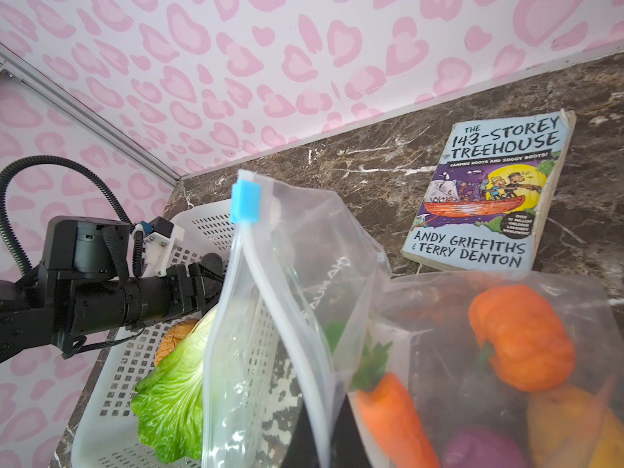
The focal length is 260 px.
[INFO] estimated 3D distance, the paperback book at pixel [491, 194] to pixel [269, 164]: 44.3 cm
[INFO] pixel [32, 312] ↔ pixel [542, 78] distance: 64.6 cm
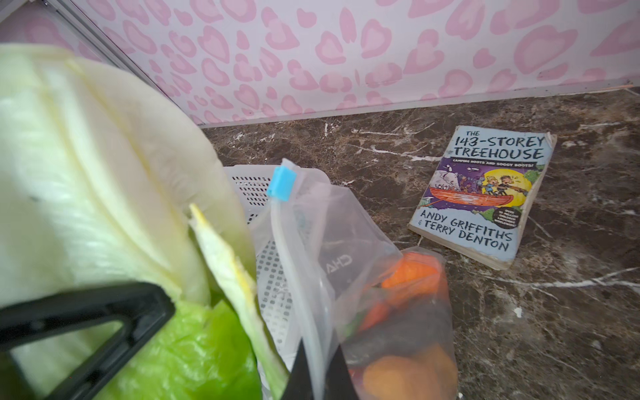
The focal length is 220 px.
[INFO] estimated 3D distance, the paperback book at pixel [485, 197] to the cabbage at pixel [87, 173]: 40.2 cm
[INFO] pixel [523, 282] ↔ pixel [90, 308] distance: 41.0 cm
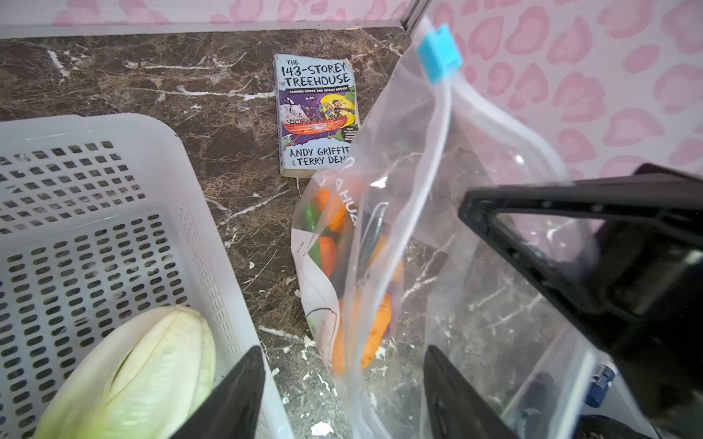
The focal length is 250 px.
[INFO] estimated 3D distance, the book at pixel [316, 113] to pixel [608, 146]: 51.5 cm
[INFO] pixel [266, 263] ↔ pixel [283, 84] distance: 25.9 cm
